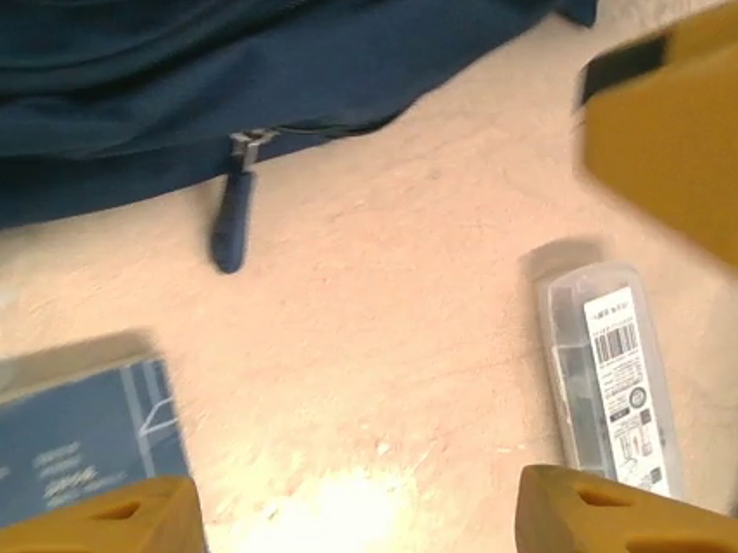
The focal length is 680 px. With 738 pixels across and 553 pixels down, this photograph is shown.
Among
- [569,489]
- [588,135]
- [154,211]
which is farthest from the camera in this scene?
[154,211]

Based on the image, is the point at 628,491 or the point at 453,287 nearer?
the point at 628,491

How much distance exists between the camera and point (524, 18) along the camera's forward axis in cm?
18.3

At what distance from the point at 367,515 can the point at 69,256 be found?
116 millimetres

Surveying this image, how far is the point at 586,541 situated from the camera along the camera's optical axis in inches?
2.78

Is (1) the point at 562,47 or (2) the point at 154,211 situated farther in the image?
(1) the point at 562,47

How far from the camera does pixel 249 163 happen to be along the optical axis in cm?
17.7

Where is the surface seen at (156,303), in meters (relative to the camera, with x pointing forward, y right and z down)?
(0.177, -0.056, 0.007)

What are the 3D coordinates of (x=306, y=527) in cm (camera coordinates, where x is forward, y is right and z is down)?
(19.9, -1.8, 7.3)

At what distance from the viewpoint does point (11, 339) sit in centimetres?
16.0

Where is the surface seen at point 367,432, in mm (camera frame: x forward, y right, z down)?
(209, -1, 48)

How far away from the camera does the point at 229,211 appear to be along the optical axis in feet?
0.589

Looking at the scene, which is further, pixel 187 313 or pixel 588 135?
pixel 187 313

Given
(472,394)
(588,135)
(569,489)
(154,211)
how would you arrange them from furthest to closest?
(472,394)
(154,211)
(588,135)
(569,489)

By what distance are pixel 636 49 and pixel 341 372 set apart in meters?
0.118

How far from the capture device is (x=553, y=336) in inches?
9.21

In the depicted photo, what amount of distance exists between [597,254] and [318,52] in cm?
15.5

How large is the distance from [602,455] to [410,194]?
0.112 metres

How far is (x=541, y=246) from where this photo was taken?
24.6 cm

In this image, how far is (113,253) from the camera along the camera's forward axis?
172 mm

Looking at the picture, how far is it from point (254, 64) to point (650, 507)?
0.359ft

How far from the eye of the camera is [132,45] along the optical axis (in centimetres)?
13.3

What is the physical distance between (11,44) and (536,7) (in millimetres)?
133
